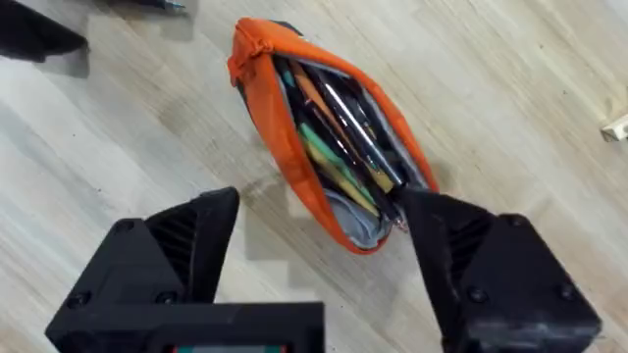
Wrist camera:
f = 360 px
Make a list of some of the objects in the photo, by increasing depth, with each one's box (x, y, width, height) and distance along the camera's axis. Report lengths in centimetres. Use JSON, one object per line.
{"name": "orange pencil case", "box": [228, 18, 210, 236], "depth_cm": 27.6}
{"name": "black plastic object", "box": [0, 0, 87, 63], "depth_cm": 28.0}

